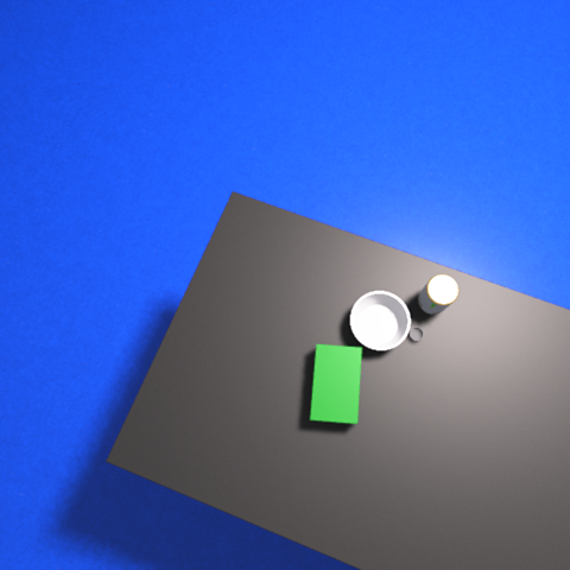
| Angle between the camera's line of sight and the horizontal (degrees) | 74 |
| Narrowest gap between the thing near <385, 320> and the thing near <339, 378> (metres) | 0.010 |
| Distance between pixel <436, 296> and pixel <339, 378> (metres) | 0.291 |
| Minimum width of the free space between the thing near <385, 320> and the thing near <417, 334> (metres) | 0.020 |
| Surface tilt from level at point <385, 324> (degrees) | 0 |
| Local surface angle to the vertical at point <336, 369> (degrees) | 90 |
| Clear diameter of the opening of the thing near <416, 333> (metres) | 0.030 |
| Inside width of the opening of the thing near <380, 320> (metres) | 0.132 |
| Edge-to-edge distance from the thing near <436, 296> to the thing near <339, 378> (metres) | 0.188 |
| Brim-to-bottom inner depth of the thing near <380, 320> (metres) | 0.054 |
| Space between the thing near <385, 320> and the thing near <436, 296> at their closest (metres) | 0.046 |
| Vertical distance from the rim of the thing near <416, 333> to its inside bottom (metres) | 0.011 |
